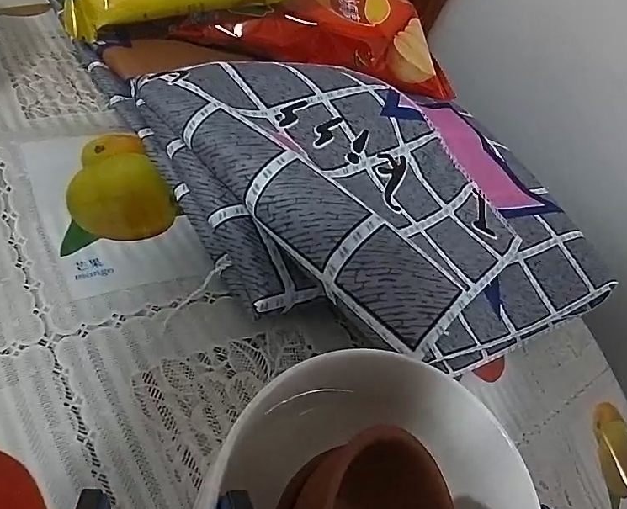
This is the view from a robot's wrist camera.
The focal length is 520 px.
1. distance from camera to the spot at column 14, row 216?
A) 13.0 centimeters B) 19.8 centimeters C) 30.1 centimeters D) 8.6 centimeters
B
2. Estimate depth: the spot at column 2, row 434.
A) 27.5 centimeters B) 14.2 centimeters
B
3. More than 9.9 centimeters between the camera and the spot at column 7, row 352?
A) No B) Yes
B
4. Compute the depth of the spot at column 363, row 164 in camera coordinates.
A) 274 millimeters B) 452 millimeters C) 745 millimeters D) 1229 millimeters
A
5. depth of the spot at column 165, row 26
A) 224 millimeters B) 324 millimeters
B
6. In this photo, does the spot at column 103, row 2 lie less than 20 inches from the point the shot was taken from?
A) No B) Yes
B
